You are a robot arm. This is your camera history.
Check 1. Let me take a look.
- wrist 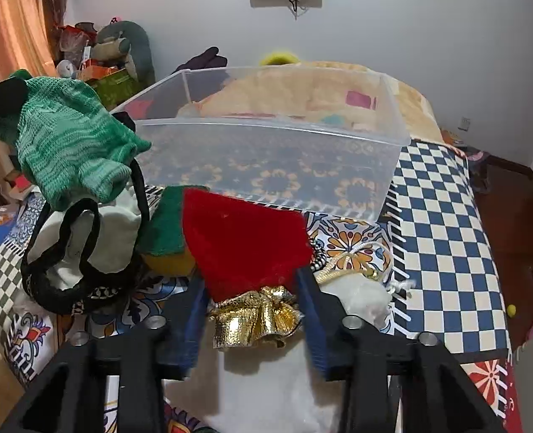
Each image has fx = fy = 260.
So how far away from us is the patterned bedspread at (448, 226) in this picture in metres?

~0.173m.

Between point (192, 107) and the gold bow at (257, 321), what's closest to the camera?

The gold bow at (257, 321).

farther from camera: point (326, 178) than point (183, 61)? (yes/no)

No.

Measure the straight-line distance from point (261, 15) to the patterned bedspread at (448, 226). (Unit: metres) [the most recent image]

~1.560m.

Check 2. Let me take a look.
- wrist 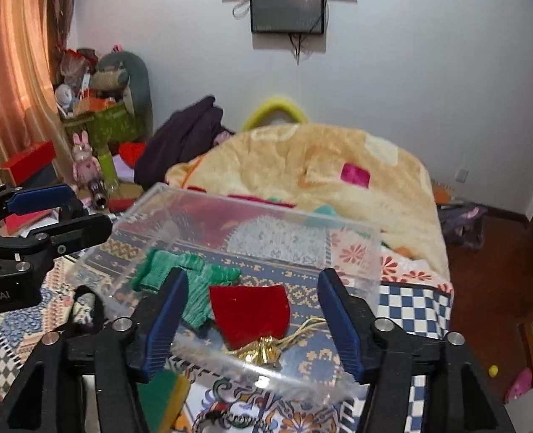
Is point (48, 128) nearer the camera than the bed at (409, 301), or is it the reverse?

The bed at (409, 301).

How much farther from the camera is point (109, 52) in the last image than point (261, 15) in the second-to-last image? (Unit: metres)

0.201m.

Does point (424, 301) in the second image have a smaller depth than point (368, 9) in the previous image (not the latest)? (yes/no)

Yes.

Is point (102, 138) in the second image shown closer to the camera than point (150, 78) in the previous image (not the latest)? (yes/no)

Yes.

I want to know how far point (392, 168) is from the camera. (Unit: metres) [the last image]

~0.696m.

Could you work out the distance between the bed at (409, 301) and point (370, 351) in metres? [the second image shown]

~0.223m.

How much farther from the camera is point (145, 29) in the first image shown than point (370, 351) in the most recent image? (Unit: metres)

1.237m.

